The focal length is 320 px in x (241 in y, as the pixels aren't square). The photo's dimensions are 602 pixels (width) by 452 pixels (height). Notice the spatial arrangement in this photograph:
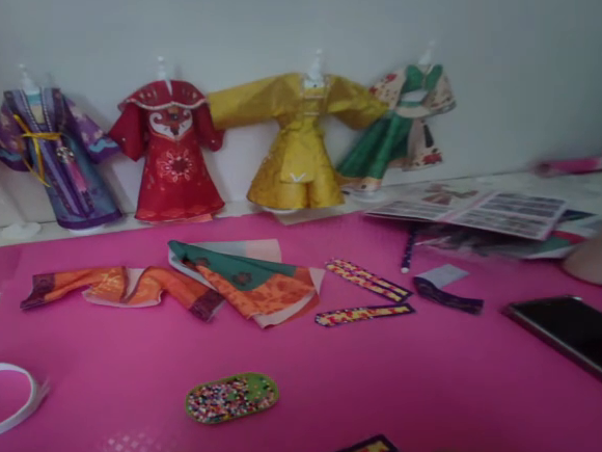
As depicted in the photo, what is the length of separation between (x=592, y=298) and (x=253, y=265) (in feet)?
1.18

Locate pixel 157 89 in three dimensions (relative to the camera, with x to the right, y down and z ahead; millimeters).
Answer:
(-170, -213, 399)

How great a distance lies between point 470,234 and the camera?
0.50 m

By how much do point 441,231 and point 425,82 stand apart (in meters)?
0.26

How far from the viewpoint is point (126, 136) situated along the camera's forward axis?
40.8cm

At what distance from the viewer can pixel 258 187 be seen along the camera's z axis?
0.53m

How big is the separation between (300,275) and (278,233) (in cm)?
14.5

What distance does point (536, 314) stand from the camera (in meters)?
0.39

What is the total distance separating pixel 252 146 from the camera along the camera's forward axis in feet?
1.81

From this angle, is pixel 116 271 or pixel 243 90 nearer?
pixel 116 271

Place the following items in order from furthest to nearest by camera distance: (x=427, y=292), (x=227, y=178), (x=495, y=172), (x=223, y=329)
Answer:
1. (x=495, y=172)
2. (x=227, y=178)
3. (x=427, y=292)
4. (x=223, y=329)

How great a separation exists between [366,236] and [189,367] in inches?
14.06

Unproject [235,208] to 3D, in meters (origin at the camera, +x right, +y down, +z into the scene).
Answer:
(-0.114, -0.041, 0.576)

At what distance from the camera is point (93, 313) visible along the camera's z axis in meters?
0.29

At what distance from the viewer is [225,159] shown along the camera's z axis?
1.797 ft

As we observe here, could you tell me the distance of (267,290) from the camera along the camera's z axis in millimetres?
372

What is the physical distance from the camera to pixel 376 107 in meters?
0.55

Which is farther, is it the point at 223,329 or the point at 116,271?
the point at 116,271

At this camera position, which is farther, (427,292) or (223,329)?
(427,292)

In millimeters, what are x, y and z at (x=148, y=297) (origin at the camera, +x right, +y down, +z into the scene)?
(-163, 101, 319)

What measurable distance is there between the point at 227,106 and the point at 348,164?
0.25 m

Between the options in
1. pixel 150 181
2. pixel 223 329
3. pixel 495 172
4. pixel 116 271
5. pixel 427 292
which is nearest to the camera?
pixel 223 329

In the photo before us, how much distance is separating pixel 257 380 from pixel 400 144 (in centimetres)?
50.4
